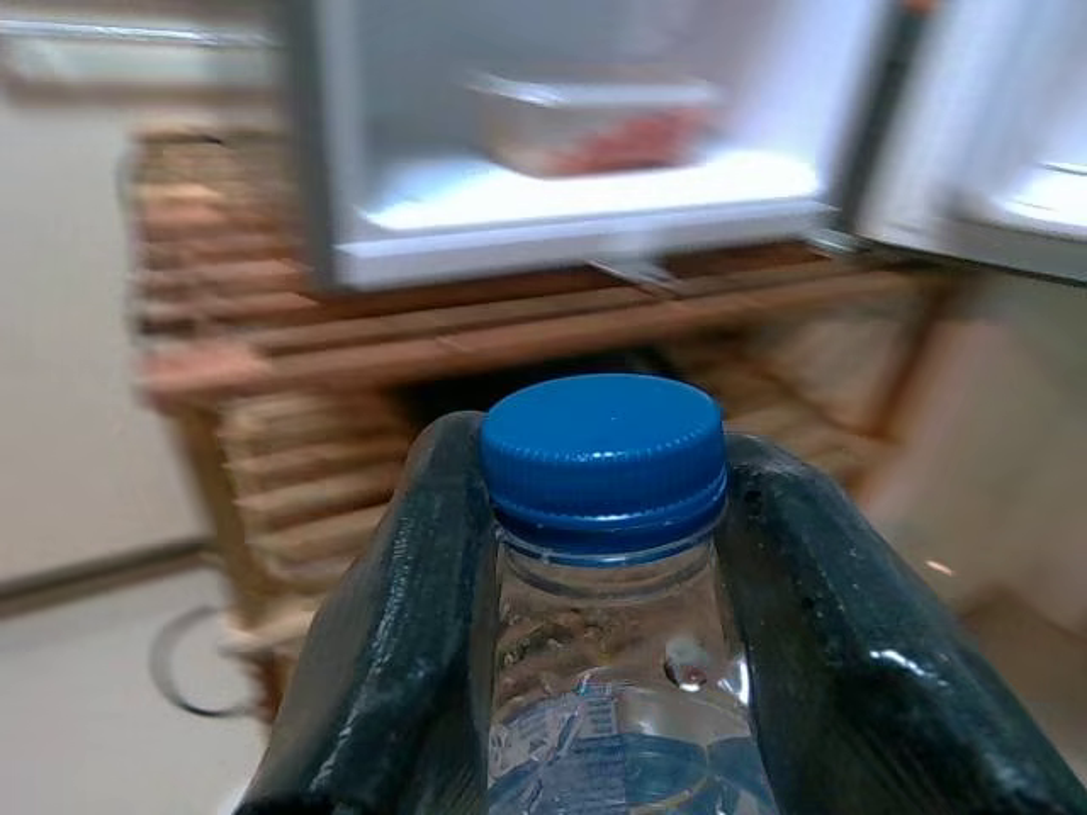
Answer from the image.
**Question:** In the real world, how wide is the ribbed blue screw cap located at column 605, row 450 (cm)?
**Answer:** 2.7cm

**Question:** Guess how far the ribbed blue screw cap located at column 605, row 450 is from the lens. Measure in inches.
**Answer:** 2.8in

